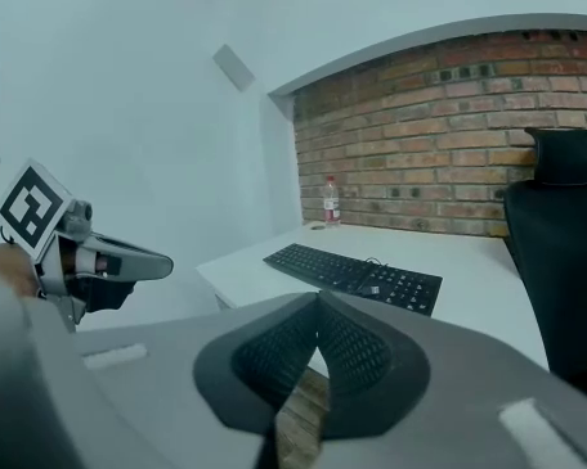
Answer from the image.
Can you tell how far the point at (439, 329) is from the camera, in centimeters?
6.4 centimetres
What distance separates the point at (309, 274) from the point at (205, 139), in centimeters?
74.4 centimetres
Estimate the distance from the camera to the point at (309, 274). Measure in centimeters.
45.0 centimetres
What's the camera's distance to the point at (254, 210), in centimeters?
97.5 centimetres
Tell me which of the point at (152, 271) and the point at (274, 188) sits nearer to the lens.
The point at (152, 271)
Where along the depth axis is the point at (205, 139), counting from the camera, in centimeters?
78.1 centimetres
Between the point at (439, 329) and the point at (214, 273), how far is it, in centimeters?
56.9 centimetres
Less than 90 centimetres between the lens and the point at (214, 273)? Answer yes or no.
Yes
